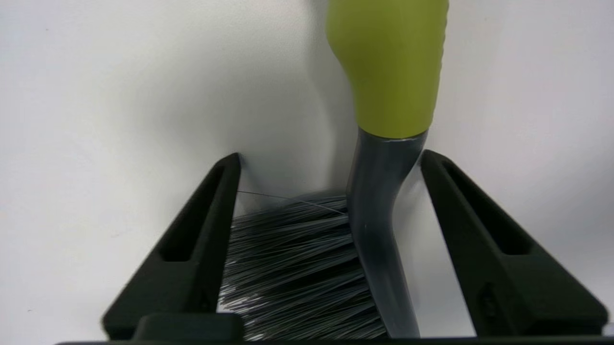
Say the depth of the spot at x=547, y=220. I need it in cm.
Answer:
That's 14.6 centimetres.
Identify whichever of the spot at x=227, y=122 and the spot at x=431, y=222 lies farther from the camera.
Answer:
The spot at x=431, y=222 is the more distant one.
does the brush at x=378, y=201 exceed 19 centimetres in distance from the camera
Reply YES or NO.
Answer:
NO
